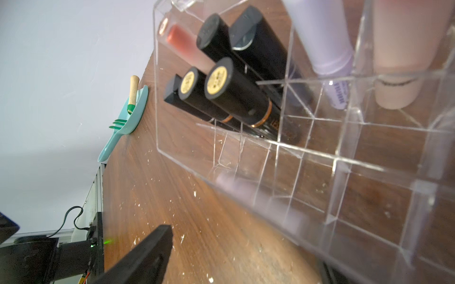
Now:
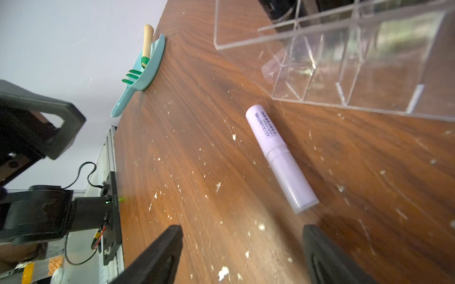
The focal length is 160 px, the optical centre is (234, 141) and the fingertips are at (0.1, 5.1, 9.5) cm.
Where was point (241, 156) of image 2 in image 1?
[199, 212]
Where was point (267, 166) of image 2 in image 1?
[216, 224]
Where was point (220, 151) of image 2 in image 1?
[184, 205]
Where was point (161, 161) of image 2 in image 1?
[140, 207]
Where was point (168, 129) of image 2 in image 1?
[147, 177]
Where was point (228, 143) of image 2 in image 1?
[191, 199]
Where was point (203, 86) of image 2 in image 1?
[175, 141]
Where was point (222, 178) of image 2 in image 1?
[185, 231]
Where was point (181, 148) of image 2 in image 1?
[156, 197]
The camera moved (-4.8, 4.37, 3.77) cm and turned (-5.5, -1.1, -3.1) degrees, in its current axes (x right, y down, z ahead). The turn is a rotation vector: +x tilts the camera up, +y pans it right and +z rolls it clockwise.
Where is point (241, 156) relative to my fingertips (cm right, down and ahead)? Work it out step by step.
In image 1: (199, 212)
Lens distortion: small
With the camera's turn undone = (199, 212) rotated by (5.5, 1.1, 3.1) degrees = (200, 192)
Shift in x = 200 - 241 = -41 px
Pixels from centre = 200 - 234 = -34 px
Depth = (focal length * move right - pixels from centre * move ahead) / shift = (160 * (-4.8) - (-34) * 3.77) / (-41) = (-768 - (-128.18)) / (-41) = -639.82 / (-41) = 15.6 cm
Right of the camera: about 0.7 cm
Down from the camera: about 1.3 cm
Offset = (right, down, depth) - fingertips = (0.7, 1.3, 15.6) - (0.1, 5.1, 9.5) = (0.6, -3.8, 6.1) cm
Between the fingers? no
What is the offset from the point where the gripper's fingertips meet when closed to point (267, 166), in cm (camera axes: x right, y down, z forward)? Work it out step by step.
In image 1: (216, 224)
Lens distortion: small
With the camera's turn undone = (216, 224) rotated by (5.5, 1.1, 3.1) degrees = (216, 204)
Shift in x = 216 - 267 = -51 px
Pixels from centre = 216 - 234 = -18 px
Depth = (focal length * move right - pixels from centre * move ahead) / shift = (160 * (-4.8) - (-18) * 3.77) / (-51) = (-768 - (-67.86)) / (-51) = -700.14 / (-51) = 13.7 cm
Right of the camera = (x - centre x) * depth / focal length = (267 - 234) * 13.7 / 160 = 2.8 cm
Down from the camera = (y - centre y) * depth / focal length = (166 - 141) * 13.7 / 160 = 2.1 cm
Offset = (right, down, depth) - fingertips = (2.8, 2.1, 13.7) - (0.1, 5.1, 9.5) = (2.7, -3.0, 4.2) cm
Between the fingers? no
